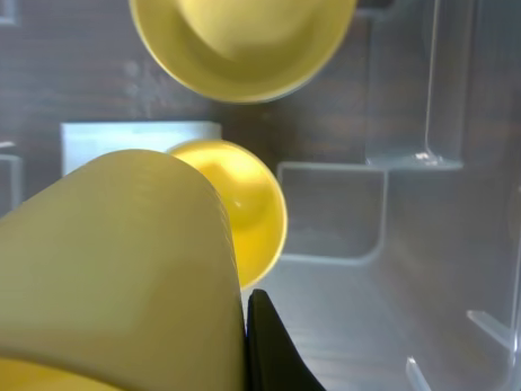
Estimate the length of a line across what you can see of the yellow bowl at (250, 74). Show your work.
Actual size ≈ 10.4 cm
Edge pixels: (146, 43), (338, 43)
Size in pixels = 338 - 146 = 192 px
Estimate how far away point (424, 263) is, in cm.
26.0
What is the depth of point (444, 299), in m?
0.26
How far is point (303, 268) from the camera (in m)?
0.27
